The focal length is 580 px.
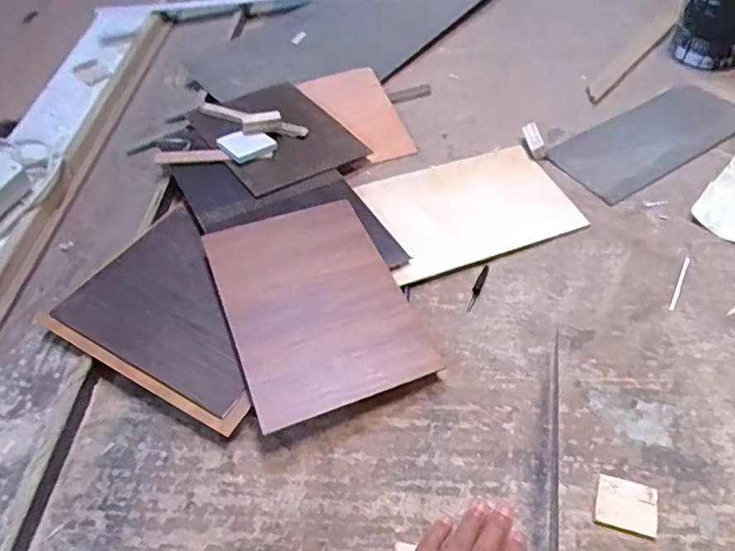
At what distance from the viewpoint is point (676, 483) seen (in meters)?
0.496

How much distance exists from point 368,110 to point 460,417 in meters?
0.475

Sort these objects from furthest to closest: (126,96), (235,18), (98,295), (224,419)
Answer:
1. (235,18)
2. (126,96)
3. (98,295)
4. (224,419)

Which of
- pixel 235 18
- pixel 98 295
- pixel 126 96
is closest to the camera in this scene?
pixel 98 295

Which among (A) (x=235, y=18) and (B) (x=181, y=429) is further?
(A) (x=235, y=18)

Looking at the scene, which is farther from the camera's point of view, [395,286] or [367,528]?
[395,286]

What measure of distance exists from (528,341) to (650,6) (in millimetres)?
720

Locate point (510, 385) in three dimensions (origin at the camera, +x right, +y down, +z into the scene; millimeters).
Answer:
(139, 107, 565)

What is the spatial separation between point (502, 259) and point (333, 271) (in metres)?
0.195

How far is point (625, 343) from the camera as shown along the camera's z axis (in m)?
0.583

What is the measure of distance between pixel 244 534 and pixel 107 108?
0.657 m

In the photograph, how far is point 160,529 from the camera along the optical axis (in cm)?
49.8

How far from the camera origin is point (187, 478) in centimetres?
52.6

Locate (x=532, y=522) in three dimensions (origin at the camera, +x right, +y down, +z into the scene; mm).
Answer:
(138, 206, 486)

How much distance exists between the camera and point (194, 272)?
2.061ft

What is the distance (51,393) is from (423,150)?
53.2 cm

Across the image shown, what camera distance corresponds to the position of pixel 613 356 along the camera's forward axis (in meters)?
0.575

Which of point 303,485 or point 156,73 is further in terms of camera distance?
point 156,73

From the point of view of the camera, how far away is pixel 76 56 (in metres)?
1.011

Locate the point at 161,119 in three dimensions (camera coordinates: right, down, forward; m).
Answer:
(-0.308, -0.234, 0.871)

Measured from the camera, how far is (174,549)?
0.487 metres

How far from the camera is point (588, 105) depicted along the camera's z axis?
2.728 ft

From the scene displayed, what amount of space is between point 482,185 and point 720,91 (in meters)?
0.406
